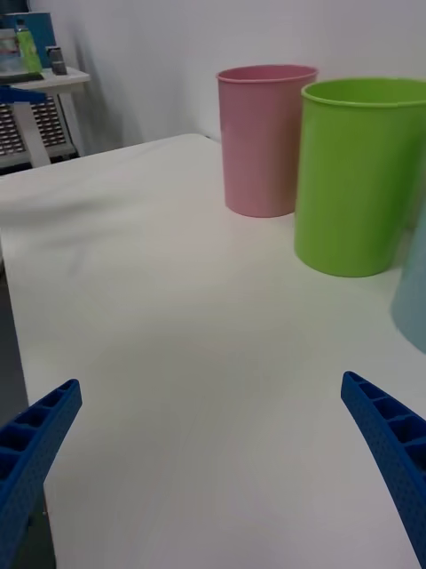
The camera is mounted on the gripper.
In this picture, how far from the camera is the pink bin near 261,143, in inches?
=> 22.0in.
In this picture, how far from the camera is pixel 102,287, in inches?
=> 19.7in.
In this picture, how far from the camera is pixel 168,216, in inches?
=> 26.1in.
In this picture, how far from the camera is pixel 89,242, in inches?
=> 23.8in.
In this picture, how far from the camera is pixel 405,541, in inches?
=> 9.7in.
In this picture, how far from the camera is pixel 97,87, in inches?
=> 71.1in.
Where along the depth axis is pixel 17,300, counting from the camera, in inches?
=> 19.2in.
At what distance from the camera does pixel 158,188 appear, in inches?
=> 30.3in.
